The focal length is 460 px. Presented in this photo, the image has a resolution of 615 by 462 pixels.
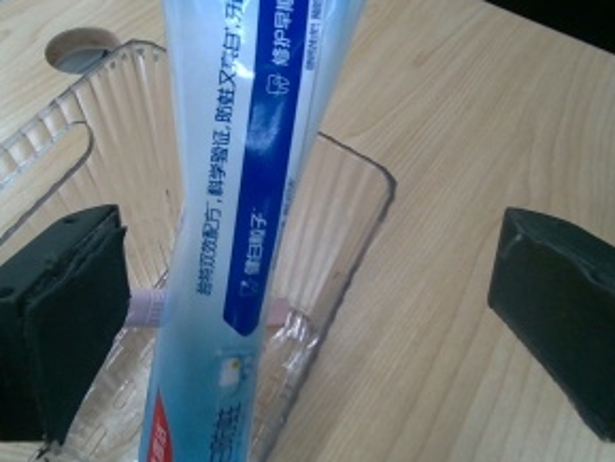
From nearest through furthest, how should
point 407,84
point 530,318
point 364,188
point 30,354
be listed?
point 30,354 → point 530,318 → point 364,188 → point 407,84

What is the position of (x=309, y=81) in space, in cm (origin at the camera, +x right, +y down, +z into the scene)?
(0.0, -3.2, 9.9)

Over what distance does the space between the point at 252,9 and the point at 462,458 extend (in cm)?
18.8

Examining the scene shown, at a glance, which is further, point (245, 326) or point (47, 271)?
point (245, 326)

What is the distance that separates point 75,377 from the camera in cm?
7.7

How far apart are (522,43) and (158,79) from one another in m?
0.315

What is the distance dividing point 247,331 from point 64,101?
8.3cm

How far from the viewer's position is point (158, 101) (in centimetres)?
16.2

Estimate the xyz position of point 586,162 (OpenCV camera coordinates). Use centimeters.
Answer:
(17.5, -4.3, 30.2)

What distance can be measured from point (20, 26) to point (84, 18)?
4.2cm

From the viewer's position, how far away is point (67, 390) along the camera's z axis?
75 mm

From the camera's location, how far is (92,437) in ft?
0.581

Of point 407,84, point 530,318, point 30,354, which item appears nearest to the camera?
point 30,354

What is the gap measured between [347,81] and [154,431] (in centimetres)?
25.3

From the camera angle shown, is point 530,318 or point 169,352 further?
point 169,352

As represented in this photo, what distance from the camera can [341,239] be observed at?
155 millimetres

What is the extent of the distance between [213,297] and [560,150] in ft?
0.907

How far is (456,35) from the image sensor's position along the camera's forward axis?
1.183 ft

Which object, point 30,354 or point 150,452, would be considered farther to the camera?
point 150,452

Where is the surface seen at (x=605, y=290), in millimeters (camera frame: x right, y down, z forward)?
(46, 9, 74)

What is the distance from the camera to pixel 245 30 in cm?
9.2

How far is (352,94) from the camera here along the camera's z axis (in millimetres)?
309

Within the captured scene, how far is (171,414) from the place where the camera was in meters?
0.125
